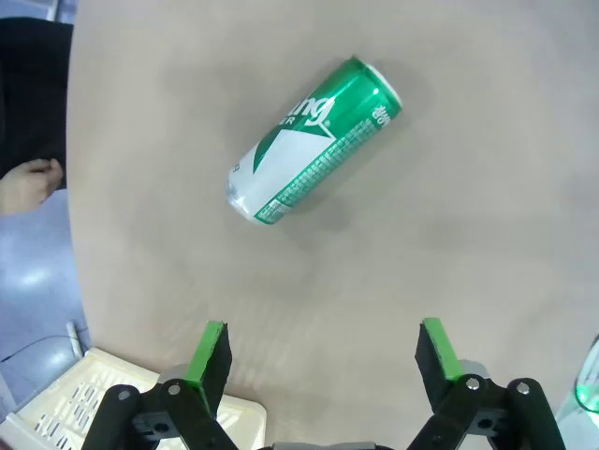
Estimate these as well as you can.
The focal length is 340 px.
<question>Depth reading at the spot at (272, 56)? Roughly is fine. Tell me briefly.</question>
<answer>Somewhere near 25 cm.</answer>
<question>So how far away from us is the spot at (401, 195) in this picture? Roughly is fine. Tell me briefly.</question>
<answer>Depth: 26 cm.</answer>
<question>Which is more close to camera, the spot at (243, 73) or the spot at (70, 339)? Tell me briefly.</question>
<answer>That would be the spot at (243, 73).</answer>
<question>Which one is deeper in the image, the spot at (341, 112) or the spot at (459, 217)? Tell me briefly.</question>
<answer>Probably the spot at (459, 217).</answer>
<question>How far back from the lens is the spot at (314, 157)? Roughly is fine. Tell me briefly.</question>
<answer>Roughly 22 cm.</answer>
